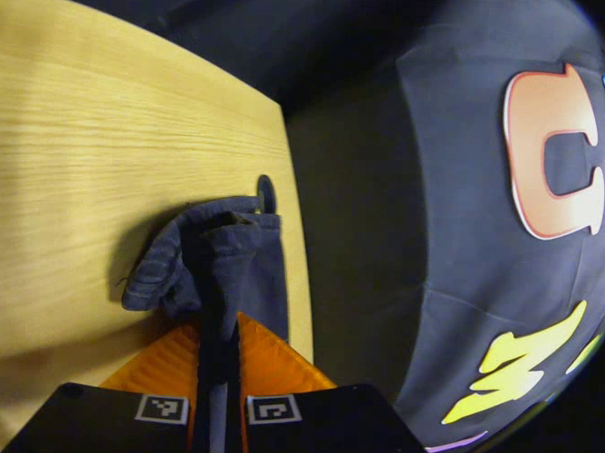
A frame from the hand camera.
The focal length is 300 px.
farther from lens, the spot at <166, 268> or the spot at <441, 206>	The spot at <441, 206>.
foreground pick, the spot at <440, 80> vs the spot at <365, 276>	The spot at <440, 80>.
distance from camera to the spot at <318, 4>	321 millimetres.
